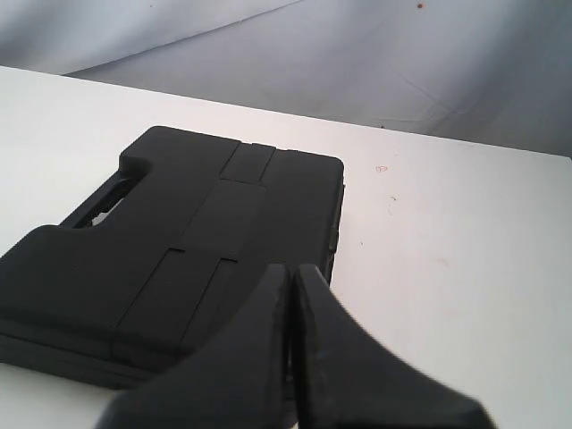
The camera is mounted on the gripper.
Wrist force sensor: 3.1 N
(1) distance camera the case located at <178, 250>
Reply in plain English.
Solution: About 11.8 inches.
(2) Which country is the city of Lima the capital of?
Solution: Peru
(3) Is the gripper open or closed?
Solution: The gripper looks closed, with its two dark fingers almost touching.
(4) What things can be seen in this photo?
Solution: A black plastic case on a white table, a pale grey background and the dark gripper fingers are in view.
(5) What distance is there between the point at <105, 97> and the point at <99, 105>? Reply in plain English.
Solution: 1.1 inches or so.
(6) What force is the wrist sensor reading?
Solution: The wrist force sensor reads 3.1 N.
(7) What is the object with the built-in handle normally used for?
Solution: It is normally used for storing and carrying things such as tools.
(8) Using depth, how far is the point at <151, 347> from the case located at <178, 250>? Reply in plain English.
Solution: Roughly 3.0 inches.
